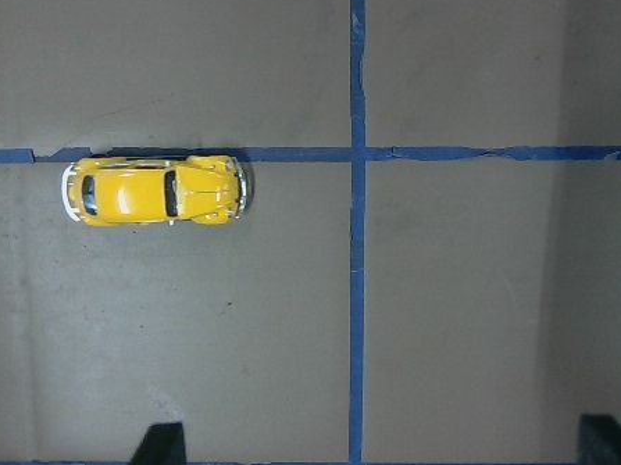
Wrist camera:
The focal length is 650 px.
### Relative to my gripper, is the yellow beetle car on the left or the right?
left

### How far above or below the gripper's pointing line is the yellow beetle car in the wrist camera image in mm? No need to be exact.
36 up

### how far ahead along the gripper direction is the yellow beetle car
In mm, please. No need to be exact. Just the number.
259

